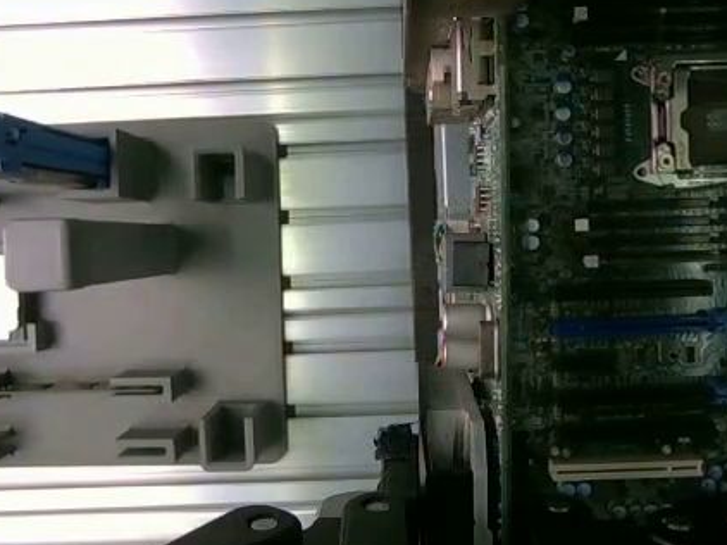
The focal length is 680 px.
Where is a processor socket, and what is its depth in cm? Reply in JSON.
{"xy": [722, 114], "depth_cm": 38.3}
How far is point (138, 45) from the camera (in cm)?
41.0
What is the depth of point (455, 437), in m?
0.130
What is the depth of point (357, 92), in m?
0.406
